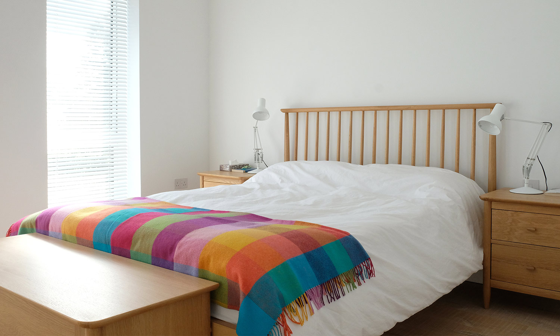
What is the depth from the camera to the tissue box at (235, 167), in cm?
378.4
